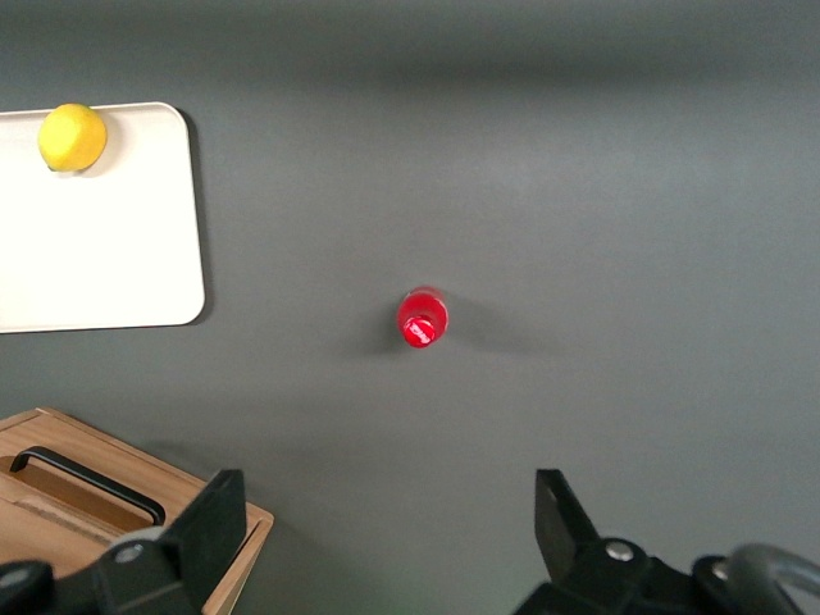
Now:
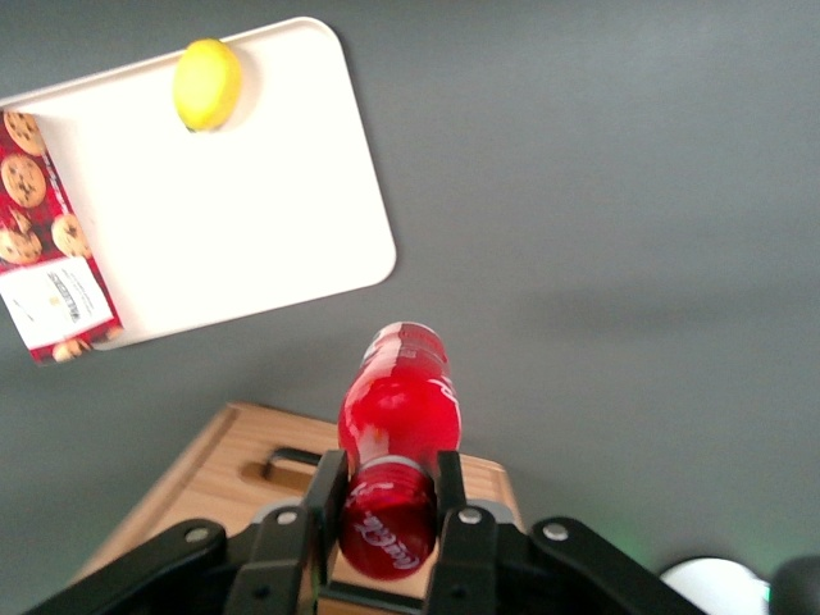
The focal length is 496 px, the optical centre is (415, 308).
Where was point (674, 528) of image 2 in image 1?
out of view
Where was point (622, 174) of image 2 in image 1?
[407, 273]
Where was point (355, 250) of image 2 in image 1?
[175, 293]
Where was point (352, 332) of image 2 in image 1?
[161, 364]
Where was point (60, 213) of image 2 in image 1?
out of view
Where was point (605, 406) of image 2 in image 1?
[377, 480]
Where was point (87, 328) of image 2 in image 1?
out of view
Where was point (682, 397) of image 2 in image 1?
[449, 485]
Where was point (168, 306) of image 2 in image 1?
[7, 310]
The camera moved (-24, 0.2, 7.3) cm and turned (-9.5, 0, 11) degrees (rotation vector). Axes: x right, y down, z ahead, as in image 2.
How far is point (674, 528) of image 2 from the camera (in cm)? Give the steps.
Same point in image 1: out of view, so can't triangulate
Depth ≈ 63.1 cm
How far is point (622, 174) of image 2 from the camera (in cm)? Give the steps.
Same point in image 1: (407, 273)
Lens distortion: small
With the camera's turn undone = (407, 273) rotated by (9.5, 0, -11) degrees = (392, 191)
Disparity in x = 392 - 622 = -230 px
Pixels from centre = 392 - 415 = -23 px
Depth = (focal length × move right - pixels from centre × move ahead) / disparity = (496 × (-24) - (-23) × 7.3) / (-230) = (-11904 - (-167.9)) / (-230) = -11736.1 / (-230) = 51.0 cm
